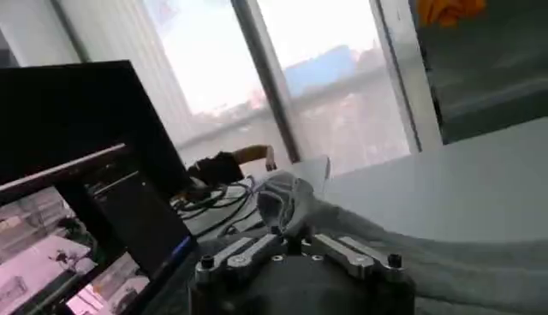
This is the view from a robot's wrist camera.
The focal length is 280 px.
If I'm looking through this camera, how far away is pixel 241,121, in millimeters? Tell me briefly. In camera coordinates, pixel 241,121 has a depth of 1906 mm.
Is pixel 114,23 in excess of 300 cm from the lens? No
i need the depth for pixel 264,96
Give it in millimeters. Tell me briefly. Pixel 264,96 is at a depth of 1810 mm.
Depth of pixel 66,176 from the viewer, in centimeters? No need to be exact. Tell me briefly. From the lens, pixel 66,176 is about 39 cm away.
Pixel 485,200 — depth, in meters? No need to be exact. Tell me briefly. Pixel 485,200 appears at a camera distance of 0.35 m.
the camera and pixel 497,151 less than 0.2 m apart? No
